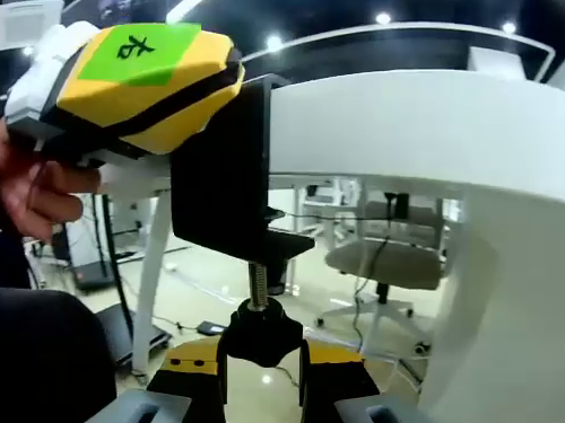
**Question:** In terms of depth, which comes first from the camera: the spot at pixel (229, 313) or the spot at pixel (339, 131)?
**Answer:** The spot at pixel (339, 131).

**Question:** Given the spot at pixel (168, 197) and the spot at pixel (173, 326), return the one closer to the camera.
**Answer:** The spot at pixel (168, 197).

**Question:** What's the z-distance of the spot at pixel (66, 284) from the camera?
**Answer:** 44.9 inches.

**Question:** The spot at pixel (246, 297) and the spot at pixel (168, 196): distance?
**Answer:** 39.8 inches.

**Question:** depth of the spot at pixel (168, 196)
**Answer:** 23.1 inches.

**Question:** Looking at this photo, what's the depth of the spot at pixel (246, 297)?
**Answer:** 55.6 inches.

